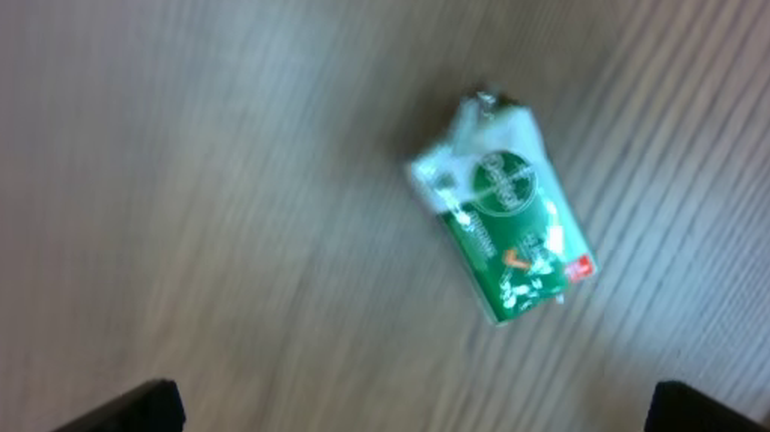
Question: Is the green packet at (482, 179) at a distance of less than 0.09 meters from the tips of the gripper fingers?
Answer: no

